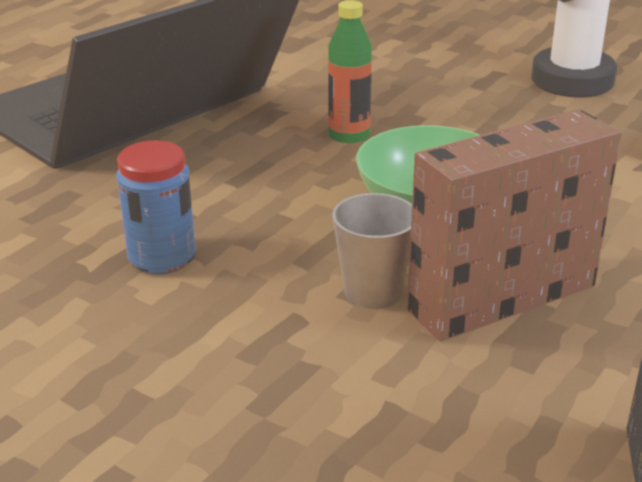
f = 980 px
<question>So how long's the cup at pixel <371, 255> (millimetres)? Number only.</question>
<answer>118</answer>
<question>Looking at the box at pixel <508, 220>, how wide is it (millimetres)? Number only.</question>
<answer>206</answer>
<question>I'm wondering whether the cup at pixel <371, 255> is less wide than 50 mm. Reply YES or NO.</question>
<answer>NO</answer>
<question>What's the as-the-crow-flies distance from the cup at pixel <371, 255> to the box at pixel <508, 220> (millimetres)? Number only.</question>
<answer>136</answer>
